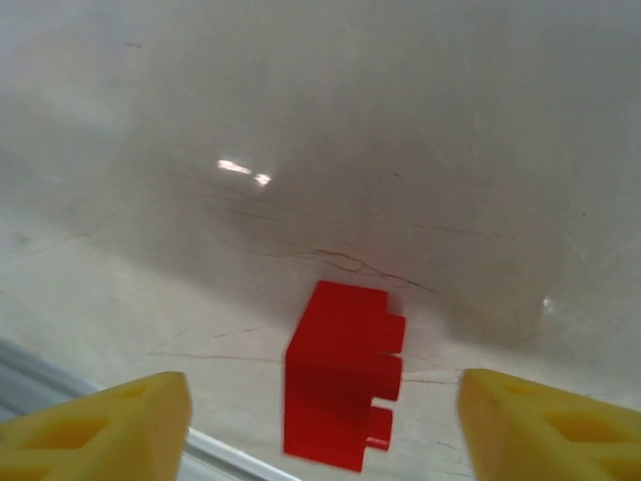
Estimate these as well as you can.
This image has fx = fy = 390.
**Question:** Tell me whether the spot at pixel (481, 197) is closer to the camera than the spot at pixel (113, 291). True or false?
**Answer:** true

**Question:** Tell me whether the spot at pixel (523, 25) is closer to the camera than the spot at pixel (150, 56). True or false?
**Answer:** true

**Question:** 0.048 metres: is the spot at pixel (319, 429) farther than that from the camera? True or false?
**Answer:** true

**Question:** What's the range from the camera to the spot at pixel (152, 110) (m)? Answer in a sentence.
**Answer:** The spot at pixel (152, 110) is at a depth of 0.100 metres.

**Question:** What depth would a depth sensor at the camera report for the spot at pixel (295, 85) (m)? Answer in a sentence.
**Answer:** Relative to the camera, the spot at pixel (295, 85) sits at a depth of 0.088 metres.

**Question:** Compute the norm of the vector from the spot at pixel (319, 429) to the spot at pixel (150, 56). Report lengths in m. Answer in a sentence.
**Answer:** The actual distance between the spot at pixel (319, 429) and the spot at pixel (150, 56) is close to 0.096 metres.

